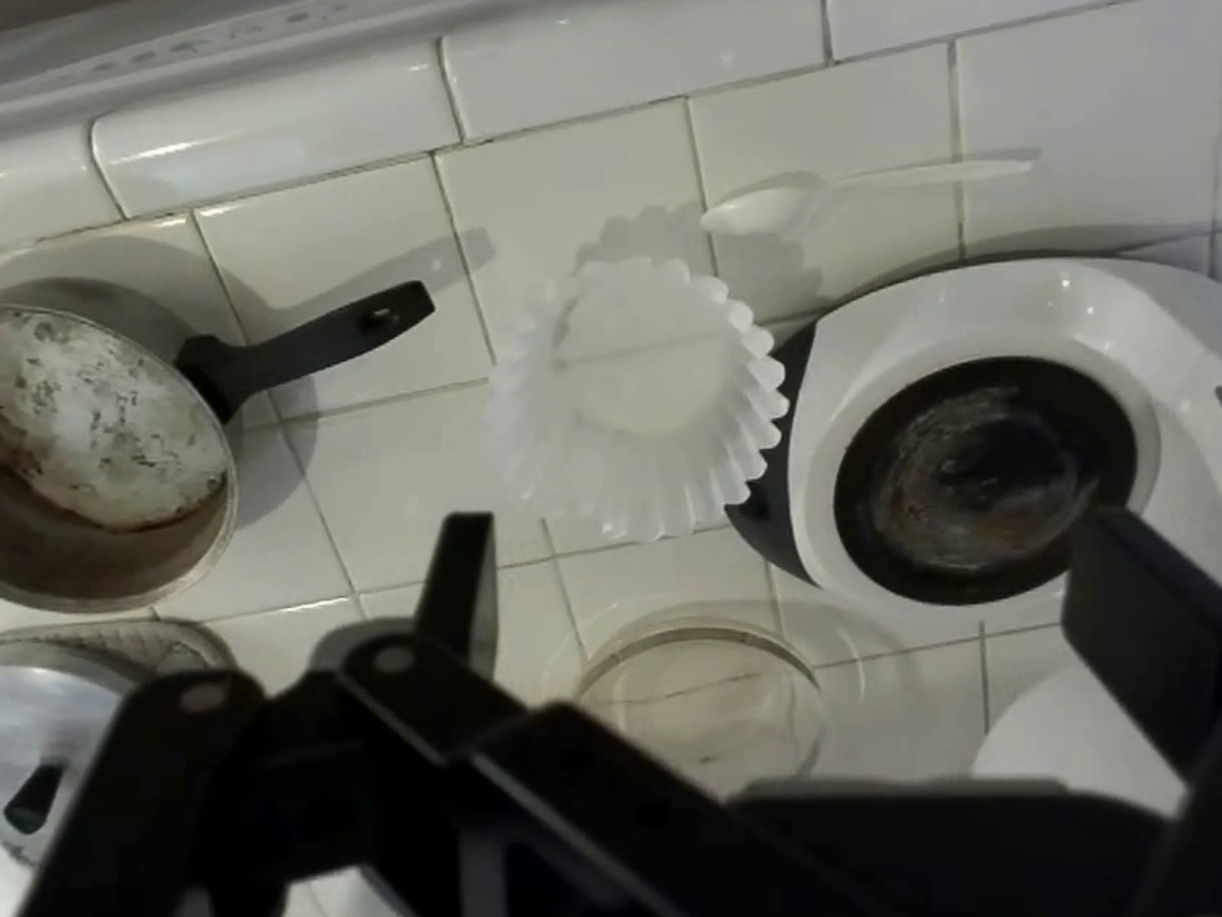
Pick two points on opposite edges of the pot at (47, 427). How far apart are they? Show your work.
True size ≈ 14.9 cm
Edge pixels: (140, 606), (142, 295)
Size in pixels = √((142 - 140)² + (606 - 295)²) = 311 px
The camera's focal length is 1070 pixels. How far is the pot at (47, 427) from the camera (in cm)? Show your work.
Depth = focal length · true size / size in pixels = 1070 · 14.9 / 311 = 51.3 cm
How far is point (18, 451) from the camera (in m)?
0.527
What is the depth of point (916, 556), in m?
0.512
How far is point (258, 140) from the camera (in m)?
0.455
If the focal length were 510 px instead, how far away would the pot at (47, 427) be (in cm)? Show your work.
Depth = focal length · true size / size in pixels = 510 · 14.9 / 311 = 24.4 cm
